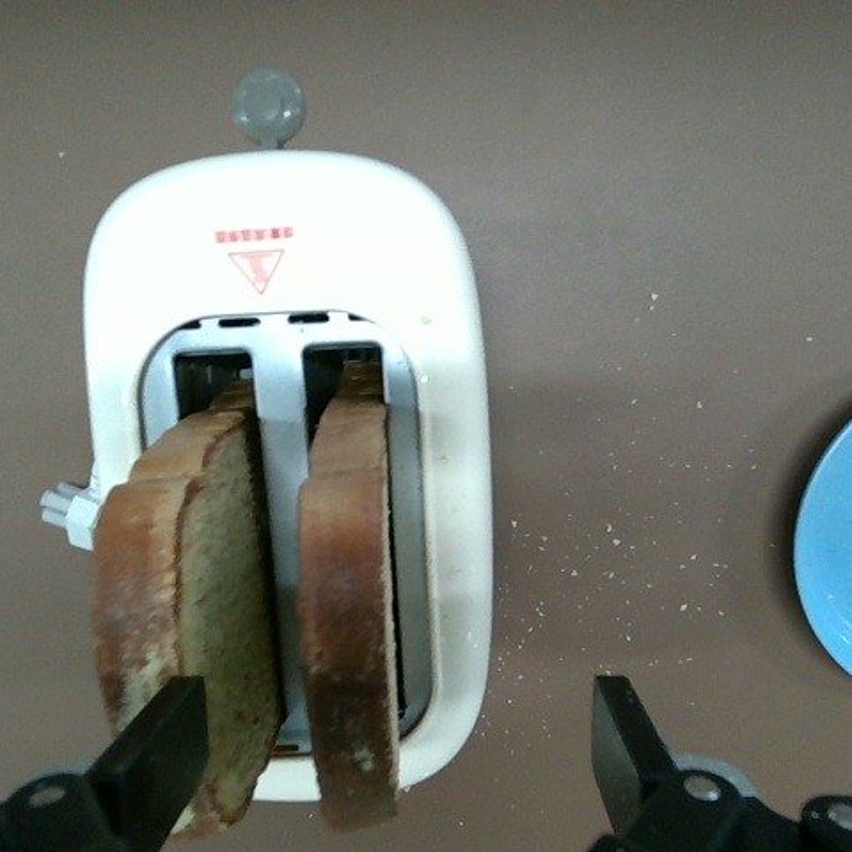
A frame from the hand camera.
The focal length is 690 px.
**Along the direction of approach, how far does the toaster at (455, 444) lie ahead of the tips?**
For the fingertips to be even with the toaster at (455, 444), the arm must advance 58 mm.

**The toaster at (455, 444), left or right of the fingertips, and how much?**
The horizontal offset in the image from the tool tip to the toaster at (455, 444) is 14 mm right.

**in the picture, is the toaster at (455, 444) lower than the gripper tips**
No.

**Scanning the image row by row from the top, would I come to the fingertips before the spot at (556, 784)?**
Yes.

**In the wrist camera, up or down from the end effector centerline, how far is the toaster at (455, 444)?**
The TCP, moving up or down in the tool frame to center on the toaster at (455, 444), needs to go 54 mm up.

